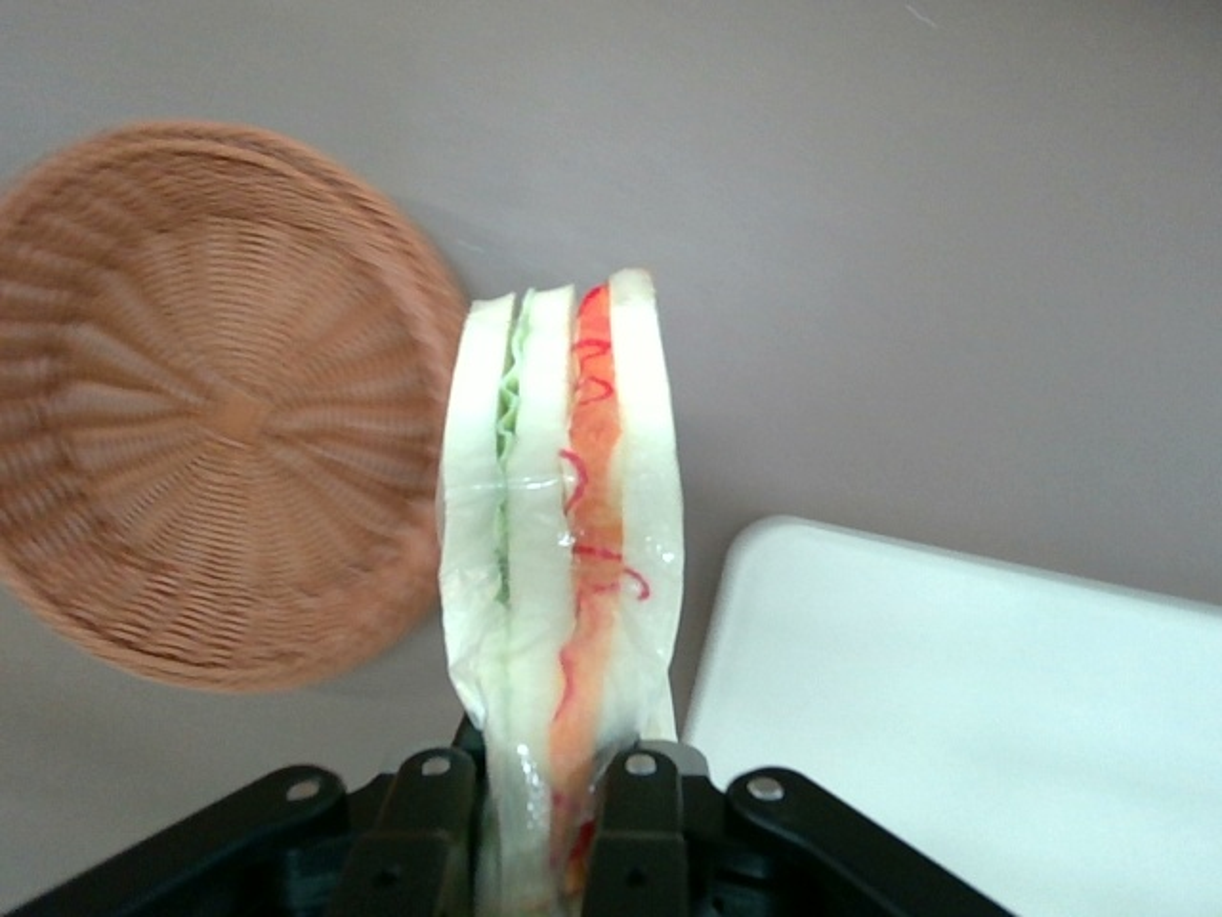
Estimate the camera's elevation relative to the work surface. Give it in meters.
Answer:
0.426
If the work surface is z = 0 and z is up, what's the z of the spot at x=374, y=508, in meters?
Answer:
0.015
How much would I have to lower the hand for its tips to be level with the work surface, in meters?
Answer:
0.273
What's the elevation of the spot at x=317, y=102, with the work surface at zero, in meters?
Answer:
0.000
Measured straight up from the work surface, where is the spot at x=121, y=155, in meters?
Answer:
0.054
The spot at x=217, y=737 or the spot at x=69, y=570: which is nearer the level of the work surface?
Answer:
spot at x=217, y=737
